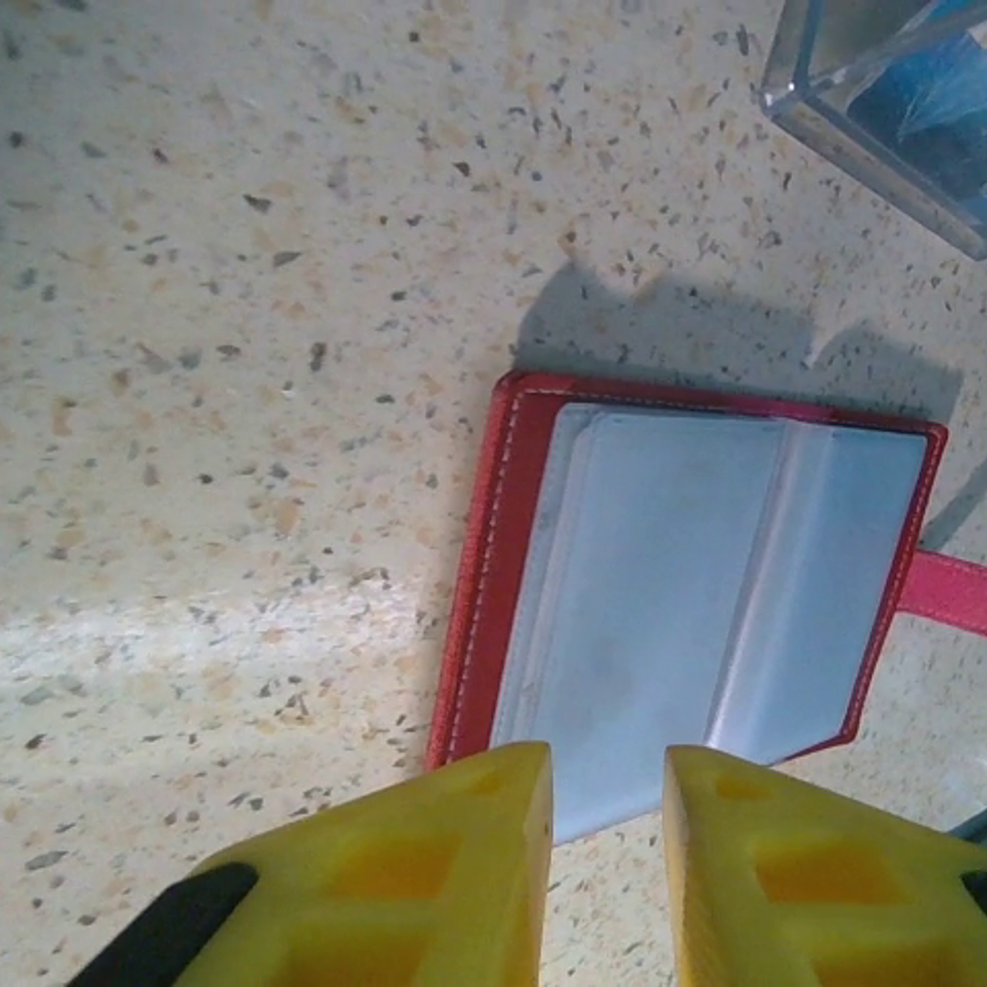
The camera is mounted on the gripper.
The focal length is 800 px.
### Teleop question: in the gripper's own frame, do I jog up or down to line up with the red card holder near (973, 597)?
Down.

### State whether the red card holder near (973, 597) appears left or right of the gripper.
Right.

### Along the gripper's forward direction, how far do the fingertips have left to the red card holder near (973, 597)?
0.143 metres.

